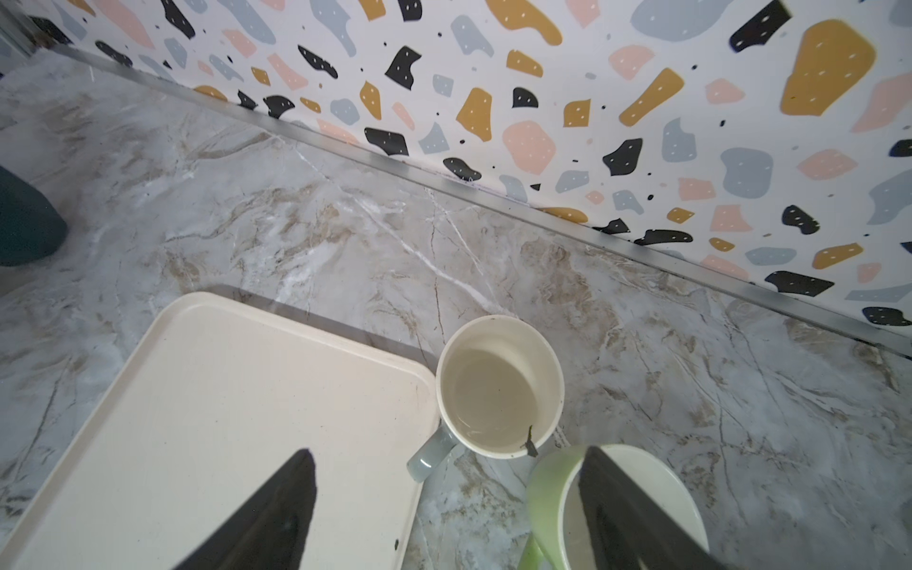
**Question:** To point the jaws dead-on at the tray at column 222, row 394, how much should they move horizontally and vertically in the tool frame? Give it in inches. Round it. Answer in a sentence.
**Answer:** The in-plane displacement from the gripper axis to the tray at column 222, row 394 amounts to 8 inches to the left and 5 inches down.

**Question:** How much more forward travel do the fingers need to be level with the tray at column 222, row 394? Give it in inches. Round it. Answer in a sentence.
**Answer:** The gripper's remaining advance to be level with the tray at column 222, row 394 is 6 inches.

